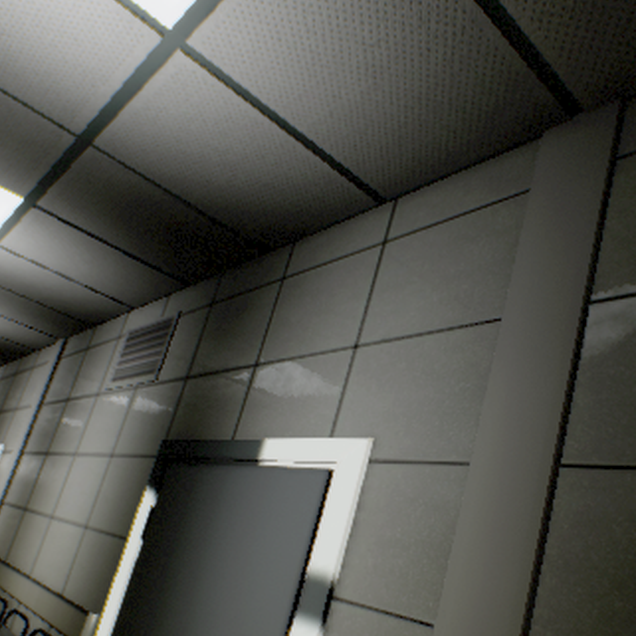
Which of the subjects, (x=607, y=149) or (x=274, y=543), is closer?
(x=607, y=149)

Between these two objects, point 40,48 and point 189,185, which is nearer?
point 40,48

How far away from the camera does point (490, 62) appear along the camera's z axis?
80.9 inches

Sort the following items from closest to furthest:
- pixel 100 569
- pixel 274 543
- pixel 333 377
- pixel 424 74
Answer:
1. pixel 424 74
2. pixel 274 543
3. pixel 333 377
4. pixel 100 569

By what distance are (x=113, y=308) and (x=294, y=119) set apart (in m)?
3.31

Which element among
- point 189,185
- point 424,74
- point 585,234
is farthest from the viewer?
point 189,185

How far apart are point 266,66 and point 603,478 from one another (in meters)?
1.79

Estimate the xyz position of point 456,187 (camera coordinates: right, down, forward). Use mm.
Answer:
(557, -495, 2553)

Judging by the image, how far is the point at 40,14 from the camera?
261cm

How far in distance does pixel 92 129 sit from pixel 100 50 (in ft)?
1.93

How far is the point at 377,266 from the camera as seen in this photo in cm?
277

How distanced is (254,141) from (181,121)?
30 cm

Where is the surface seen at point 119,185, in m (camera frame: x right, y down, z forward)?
(-0.94, -0.62, 3.56)

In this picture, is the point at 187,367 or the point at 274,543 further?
the point at 187,367

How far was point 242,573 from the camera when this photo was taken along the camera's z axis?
251 centimetres

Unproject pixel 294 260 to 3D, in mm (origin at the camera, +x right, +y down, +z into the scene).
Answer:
(-96, -270, 3458)

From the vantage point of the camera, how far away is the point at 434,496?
189cm

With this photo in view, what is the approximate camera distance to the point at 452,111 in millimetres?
2293

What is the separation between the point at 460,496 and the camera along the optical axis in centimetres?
180

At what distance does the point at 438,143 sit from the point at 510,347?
36.7 inches

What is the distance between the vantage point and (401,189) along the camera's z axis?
2788 mm

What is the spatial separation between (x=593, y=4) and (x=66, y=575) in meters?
4.19

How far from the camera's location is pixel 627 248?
1.73 metres
